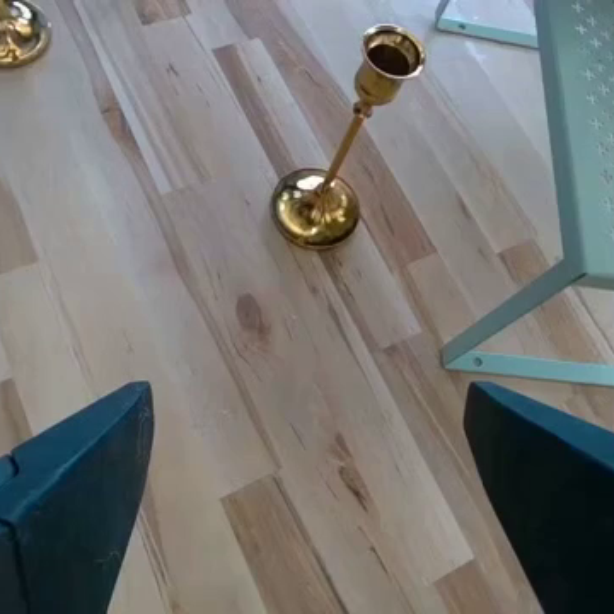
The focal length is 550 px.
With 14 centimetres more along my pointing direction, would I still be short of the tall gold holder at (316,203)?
Yes
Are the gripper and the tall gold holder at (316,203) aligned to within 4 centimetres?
Yes
